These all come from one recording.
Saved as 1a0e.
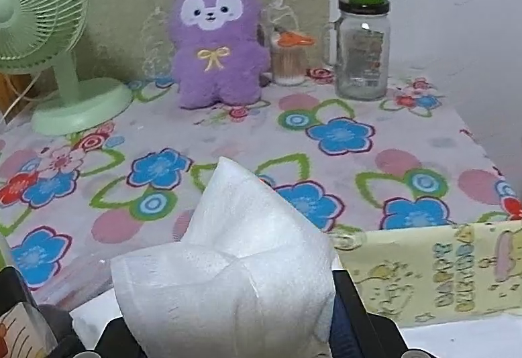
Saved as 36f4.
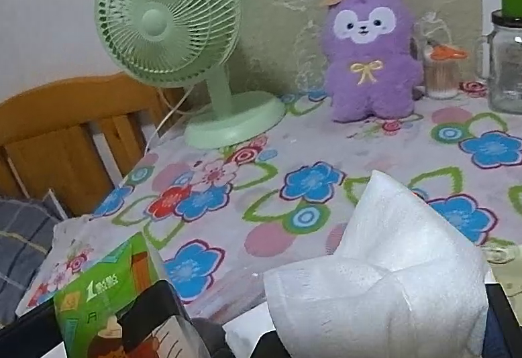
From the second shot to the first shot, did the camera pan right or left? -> right
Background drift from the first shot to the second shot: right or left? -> right
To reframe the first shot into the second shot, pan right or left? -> left
